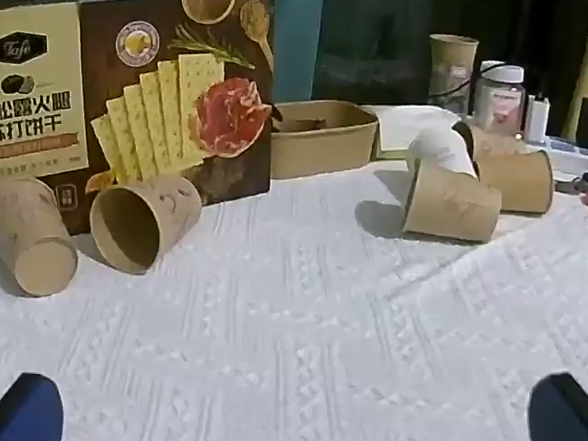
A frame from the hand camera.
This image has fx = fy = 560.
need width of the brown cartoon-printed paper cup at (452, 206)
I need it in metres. The brown cartoon-printed paper cup at (452, 206) is roughly 0.062 metres across.
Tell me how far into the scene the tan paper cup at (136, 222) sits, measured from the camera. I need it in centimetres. The range from the camera to the tan paper cup at (136, 222) is 47.8 centimetres.
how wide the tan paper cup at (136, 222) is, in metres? The physical width of the tan paper cup at (136, 222) comes out to 0.098 metres.
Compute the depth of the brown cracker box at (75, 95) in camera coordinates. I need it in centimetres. The z-distance from the camera to the brown cracker box at (75, 95) is 45.4 centimetres.
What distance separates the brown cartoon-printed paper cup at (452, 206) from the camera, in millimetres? Measured from the camera, the brown cartoon-printed paper cup at (452, 206) is 496 millimetres away.
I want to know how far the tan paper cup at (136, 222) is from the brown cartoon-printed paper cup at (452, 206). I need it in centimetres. The brown cartoon-printed paper cup at (452, 206) lies at a distance from the tan paper cup at (136, 222) of about 28.6 centimetres.
